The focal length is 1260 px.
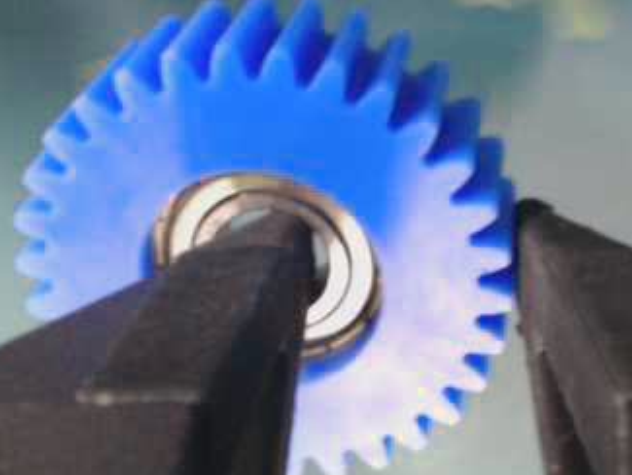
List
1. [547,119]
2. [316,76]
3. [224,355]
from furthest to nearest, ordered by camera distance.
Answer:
[547,119], [316,76], [224,355]

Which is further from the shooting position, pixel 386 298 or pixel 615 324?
pixel 386 298

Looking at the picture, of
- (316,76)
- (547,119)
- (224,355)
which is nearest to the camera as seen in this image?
(224,355)

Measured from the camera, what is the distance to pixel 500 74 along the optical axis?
191 mm

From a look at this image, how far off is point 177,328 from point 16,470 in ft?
0.09

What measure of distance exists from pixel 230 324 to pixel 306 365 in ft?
0.17

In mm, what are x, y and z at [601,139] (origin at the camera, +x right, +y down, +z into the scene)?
(44, -15, 193)

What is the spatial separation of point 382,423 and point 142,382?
68mm

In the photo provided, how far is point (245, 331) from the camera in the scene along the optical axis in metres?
0.11

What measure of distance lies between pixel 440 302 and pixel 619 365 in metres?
0.05

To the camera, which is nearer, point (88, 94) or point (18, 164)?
point (88, 94)

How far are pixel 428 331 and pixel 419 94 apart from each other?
2.9cm

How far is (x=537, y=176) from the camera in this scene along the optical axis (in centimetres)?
19.9

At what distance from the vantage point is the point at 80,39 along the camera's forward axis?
20.2 cm

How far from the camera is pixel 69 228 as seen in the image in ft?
0.51

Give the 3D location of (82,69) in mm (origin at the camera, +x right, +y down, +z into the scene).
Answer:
(-37, -27, 205)

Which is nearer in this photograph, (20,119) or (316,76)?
(316,76)

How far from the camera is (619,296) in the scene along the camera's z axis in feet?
0.38

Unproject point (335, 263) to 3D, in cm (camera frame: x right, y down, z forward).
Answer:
(0.2, 0.3, 15.3)

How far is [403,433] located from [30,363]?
71 mm

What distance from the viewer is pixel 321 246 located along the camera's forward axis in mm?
152

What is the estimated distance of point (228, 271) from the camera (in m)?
0.12

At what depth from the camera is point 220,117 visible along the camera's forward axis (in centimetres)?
14.2
